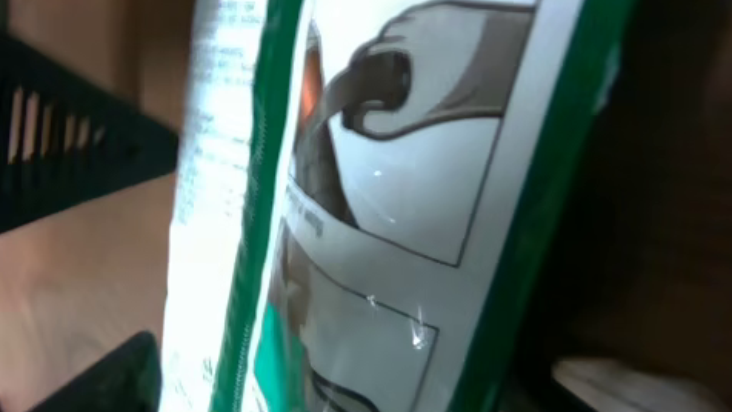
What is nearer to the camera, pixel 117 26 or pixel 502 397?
pixel 502 397

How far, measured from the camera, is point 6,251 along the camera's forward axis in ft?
1.315

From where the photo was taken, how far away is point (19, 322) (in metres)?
0.376

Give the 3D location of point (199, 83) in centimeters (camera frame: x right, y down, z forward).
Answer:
(-5.2, -3.8, 15.1)

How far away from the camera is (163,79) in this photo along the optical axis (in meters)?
0.180

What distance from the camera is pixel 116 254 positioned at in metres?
0.222

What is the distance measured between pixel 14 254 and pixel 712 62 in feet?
1.489

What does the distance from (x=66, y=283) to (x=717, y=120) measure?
1.017ft

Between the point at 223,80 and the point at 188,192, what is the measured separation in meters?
0.041

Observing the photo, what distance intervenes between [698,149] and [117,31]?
21.7 centimetres

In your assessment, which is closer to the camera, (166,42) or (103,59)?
(166,42)

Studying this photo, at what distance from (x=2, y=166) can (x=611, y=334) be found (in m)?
0.140

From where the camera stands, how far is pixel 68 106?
13.0cm

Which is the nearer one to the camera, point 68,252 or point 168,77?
point 168,77

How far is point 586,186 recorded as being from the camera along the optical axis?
0.275 ft

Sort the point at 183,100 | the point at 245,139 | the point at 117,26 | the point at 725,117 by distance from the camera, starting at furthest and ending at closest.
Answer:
the point at 117,26
the point at 183,100
the point at 245,139
the point at 725,117

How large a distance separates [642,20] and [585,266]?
3.8cm

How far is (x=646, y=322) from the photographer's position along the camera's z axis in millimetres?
79

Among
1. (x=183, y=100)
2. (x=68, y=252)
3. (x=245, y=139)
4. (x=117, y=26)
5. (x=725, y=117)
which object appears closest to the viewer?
(x=725, y=117)

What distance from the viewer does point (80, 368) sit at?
0.877ft

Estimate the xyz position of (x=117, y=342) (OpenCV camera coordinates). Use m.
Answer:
(-0.118, 0.065, 0.226)

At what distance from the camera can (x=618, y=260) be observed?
0.081 meters

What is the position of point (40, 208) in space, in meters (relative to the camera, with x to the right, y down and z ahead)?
(-0.090, 0.001, 0.129)
